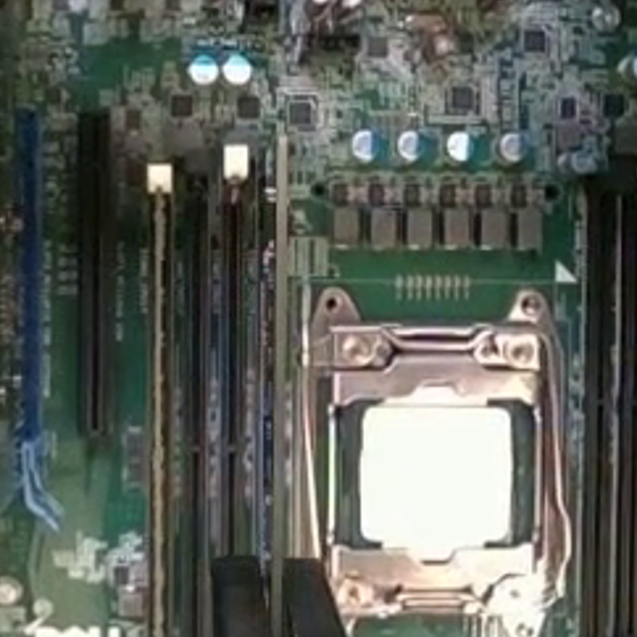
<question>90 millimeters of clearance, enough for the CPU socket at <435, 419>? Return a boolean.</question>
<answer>true</answer>
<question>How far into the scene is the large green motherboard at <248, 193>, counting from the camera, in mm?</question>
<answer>290 millimeters</answer>
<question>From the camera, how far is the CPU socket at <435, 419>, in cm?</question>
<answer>29.1 centimeters</answer>
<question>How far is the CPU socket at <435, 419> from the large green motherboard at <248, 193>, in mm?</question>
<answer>82 millimeters</answer>
